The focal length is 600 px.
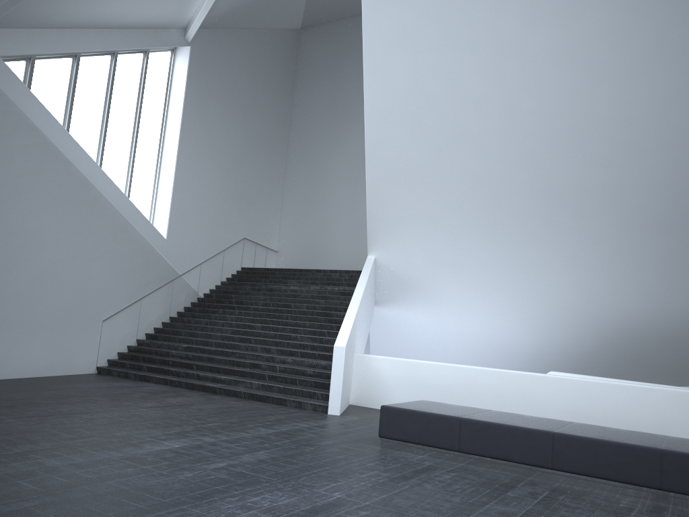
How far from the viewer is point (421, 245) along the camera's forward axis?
50.7ft

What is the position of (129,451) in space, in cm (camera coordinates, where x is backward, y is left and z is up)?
(-662, 239, -214)

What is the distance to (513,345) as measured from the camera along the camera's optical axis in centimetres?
1606

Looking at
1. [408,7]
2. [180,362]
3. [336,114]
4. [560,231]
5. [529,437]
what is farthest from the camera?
[336,114]

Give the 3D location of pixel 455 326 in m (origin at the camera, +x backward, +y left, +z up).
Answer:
(-17.03, -3.18, -1.95)

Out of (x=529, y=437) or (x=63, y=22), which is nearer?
(x=529, y=437)

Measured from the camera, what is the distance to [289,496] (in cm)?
542

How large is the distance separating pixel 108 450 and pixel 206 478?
148cm

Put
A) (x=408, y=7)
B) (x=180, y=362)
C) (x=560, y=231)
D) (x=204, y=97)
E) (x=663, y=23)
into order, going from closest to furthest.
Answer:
(x=663, y=23)
(x=408, y=7)
(x=560, y=231)
(x=180, y=362)
(x=204, y=97)

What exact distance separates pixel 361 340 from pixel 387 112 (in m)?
5.46

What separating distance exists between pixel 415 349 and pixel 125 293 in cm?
900

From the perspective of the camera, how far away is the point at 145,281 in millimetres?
16281

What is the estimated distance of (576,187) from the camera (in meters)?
11.6

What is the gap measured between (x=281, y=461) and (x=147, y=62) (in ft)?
44.0

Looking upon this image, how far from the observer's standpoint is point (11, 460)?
19.0 ft

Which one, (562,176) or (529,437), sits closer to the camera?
(529,437)

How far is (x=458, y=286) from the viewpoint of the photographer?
15.7m

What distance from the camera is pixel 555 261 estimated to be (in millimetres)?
13192

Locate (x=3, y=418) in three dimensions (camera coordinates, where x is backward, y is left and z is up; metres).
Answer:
(-7.85, 4.49, -2.10)

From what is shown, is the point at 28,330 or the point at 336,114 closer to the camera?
the point at 28,330

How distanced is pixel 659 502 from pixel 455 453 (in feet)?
7.62

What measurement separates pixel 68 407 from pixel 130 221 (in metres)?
7.24

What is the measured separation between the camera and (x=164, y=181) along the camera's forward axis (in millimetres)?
17430
